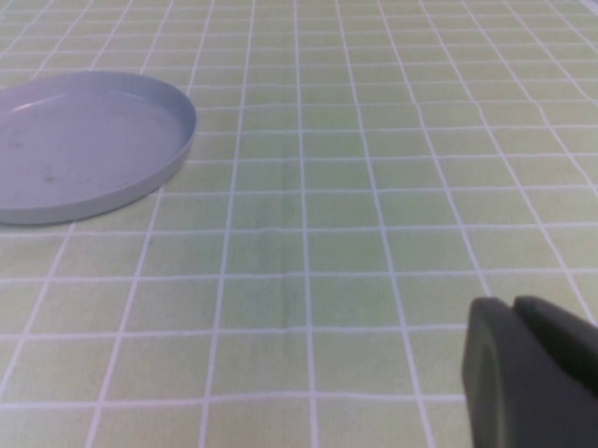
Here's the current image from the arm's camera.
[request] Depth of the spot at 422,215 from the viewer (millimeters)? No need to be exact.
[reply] 391
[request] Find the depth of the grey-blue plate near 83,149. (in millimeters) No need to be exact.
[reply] 451
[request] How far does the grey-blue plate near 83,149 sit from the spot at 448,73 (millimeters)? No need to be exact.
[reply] 349
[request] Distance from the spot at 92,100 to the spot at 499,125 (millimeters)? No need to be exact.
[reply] 359
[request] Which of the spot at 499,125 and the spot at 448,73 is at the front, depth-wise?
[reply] spot at 499,125
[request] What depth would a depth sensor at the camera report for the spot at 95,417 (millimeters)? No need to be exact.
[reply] 273
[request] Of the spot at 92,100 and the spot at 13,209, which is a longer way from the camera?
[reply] spot at 92,100
